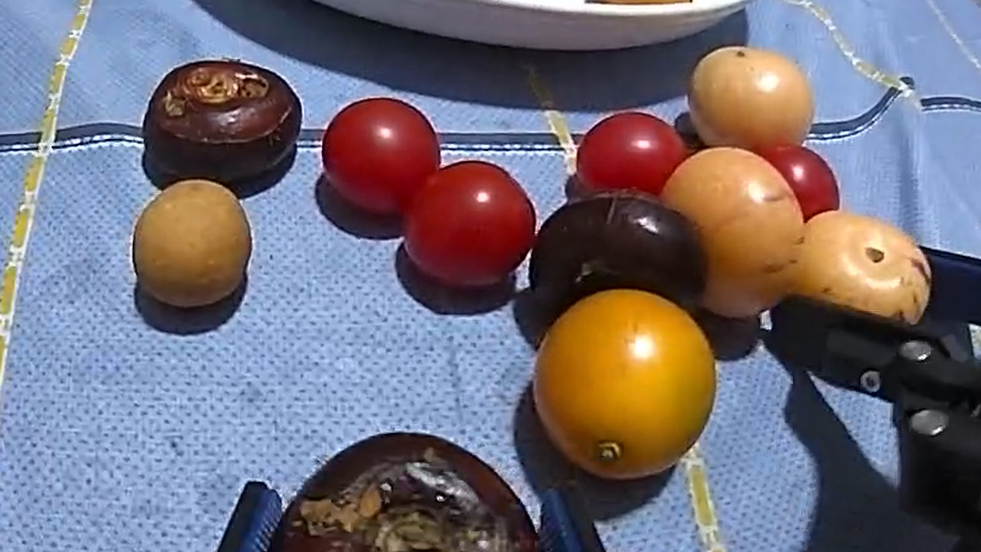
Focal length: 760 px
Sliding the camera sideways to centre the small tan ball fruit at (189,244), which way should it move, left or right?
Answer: Left
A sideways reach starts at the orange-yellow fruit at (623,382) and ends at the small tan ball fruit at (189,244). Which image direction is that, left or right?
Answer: Left
